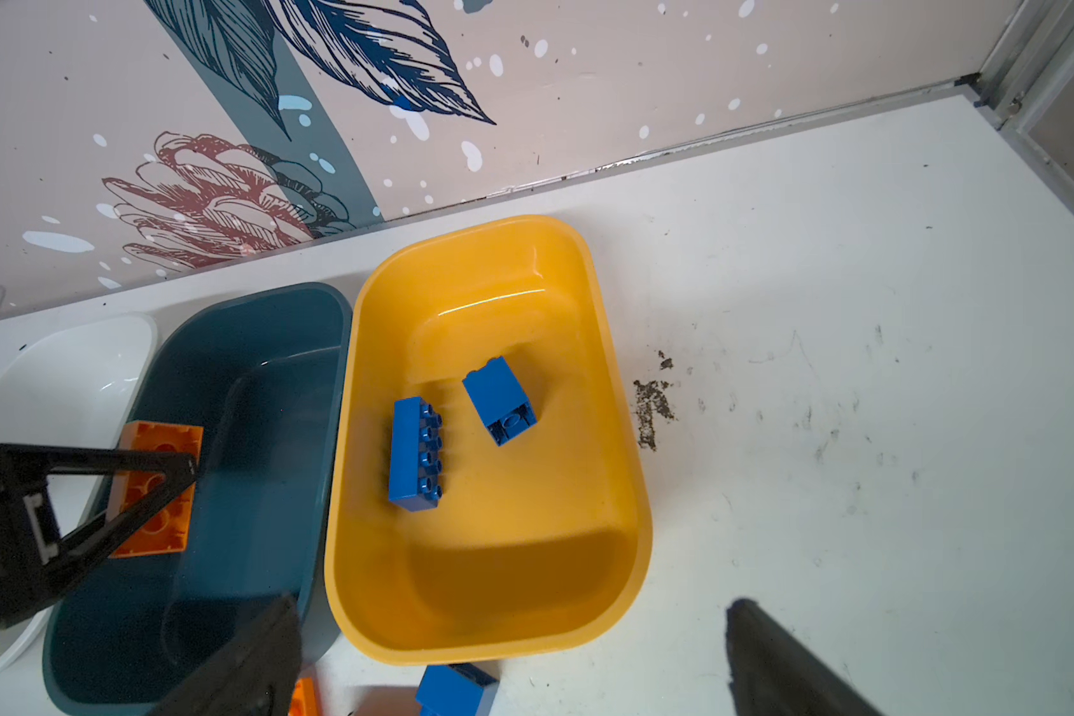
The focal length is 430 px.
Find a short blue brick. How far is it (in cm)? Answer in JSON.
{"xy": [500, 400], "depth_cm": 26.9}
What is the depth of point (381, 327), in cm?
31.0
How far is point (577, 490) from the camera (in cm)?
26.6
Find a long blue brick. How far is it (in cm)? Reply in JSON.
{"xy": [414, 456], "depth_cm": 26.8}
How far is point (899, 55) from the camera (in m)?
0.35
